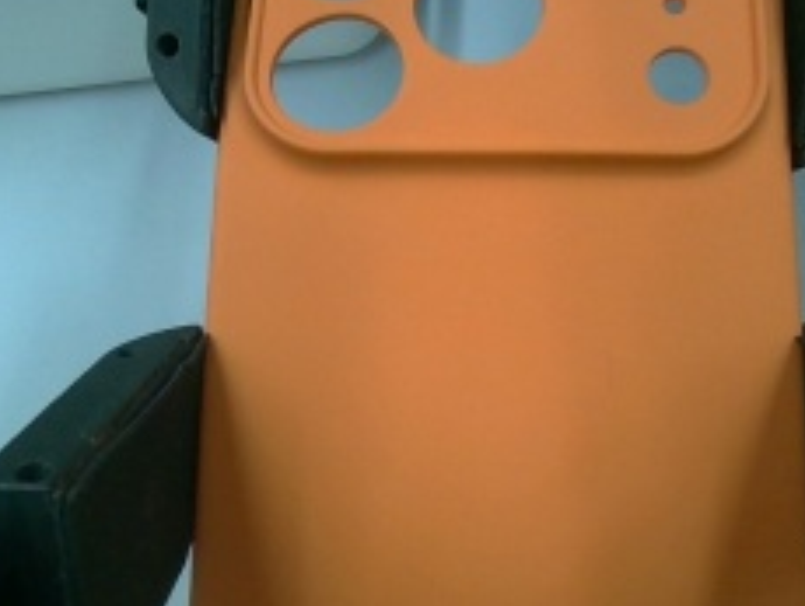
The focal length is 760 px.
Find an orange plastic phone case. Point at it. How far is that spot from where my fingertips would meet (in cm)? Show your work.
Where the fingertips would meet: at (481, 376), depth ≈ 11.4 cm
Orange plastic phone case: at (505, 534), depth ≈ 9.5 cm
Forward = object depth - fingertip depth = 9.5 - 11.4 = -1.9 cm
Right of the fingertips ≈ 0.2 cm
Down from the fingertips ≈ 1.9 cm
Distance = √(forward² + right² + down²) = √((-1.9)² + 0.2² + 1.9²) = 2.7 cm
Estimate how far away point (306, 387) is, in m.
0.10
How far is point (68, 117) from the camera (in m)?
0.30
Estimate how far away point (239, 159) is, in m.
0.10
